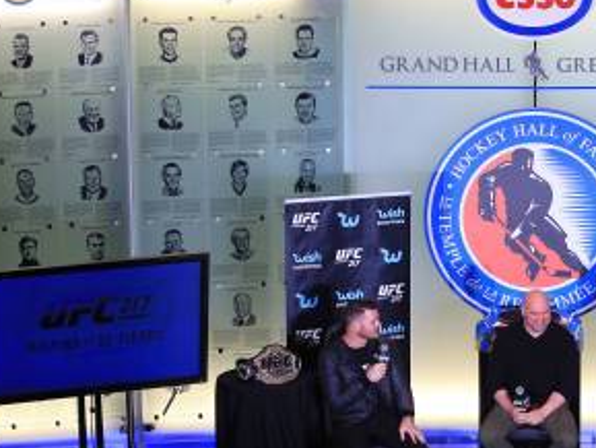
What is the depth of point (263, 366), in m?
10.80
